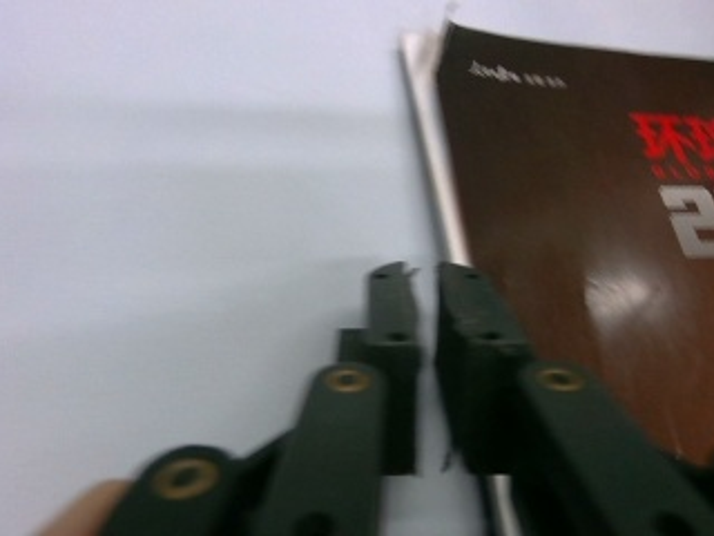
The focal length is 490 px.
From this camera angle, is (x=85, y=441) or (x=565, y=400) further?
(x=85, y=441)

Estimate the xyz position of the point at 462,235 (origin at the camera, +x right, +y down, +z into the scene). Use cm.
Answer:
(2.4, -0.7, 10.8)

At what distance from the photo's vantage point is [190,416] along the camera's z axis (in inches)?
3.81

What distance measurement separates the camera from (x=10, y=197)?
10.9 cm

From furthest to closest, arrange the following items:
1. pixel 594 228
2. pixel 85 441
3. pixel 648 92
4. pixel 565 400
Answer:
pixel 648 92, pixel 594 228, pixel 85 441, pixel 565 400

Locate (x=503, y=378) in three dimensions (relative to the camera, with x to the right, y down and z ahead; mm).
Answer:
(23, 17, 74)

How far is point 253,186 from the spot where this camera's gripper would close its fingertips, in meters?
0.049

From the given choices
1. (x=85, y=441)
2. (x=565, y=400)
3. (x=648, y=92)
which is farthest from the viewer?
(x=648, y=92)

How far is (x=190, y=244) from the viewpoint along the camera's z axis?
0.111m

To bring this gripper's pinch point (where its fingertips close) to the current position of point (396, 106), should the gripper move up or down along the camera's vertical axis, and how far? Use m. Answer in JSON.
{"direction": "up", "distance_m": 0.054}

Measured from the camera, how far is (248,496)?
0.060 m

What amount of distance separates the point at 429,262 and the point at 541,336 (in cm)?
2.7

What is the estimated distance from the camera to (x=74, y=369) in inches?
3.83

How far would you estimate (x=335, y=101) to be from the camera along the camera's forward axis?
0.439ft

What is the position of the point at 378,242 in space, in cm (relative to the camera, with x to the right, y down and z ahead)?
(0.5, -0.6, 11.9)

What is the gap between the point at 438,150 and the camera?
0.122 m

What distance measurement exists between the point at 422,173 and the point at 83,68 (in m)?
0.089

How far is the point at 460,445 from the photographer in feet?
0.257

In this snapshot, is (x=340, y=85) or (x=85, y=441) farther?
(x=340, y=85)

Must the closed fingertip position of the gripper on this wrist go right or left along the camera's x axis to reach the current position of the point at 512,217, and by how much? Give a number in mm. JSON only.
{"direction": "right", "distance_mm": 22}

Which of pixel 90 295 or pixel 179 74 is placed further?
pixel 179 74

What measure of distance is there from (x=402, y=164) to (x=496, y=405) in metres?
0.071

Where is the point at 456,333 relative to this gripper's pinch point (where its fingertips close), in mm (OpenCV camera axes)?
(0, 3, -35)

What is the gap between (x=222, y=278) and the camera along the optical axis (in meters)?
0.109

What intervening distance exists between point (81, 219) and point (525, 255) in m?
0.100

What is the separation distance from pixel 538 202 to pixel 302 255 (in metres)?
0.060

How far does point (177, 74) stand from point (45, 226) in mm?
50
